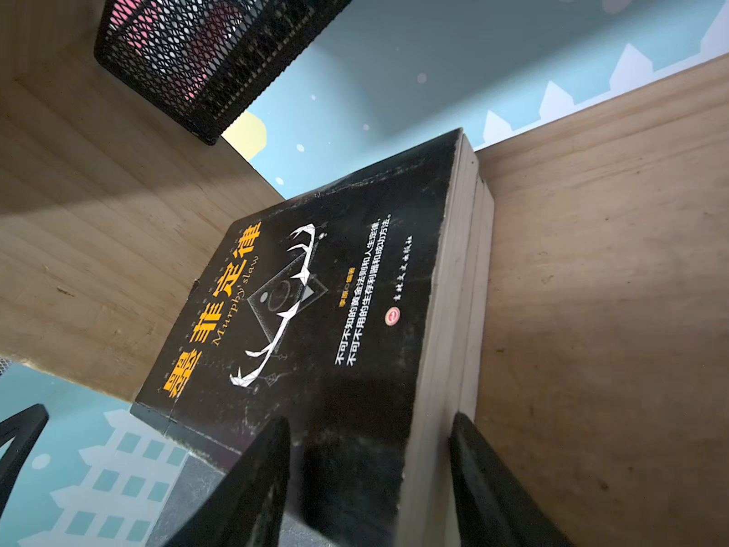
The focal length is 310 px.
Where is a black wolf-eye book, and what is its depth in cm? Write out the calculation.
Position in the image: (329, 325)
Edge pixels: (291, 467), (461, 132)
Span in pixels = sqrt((461 - 291)**2 + (467 - 132)**2) = 376 px
Actual span ~ 13.6 cm
Depth = focal length * actual span / span in pixels = 310 * 13.6 / 376 = 11.2 cm
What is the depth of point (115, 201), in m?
0.209
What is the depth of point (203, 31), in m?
0.180
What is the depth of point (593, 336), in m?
0.107
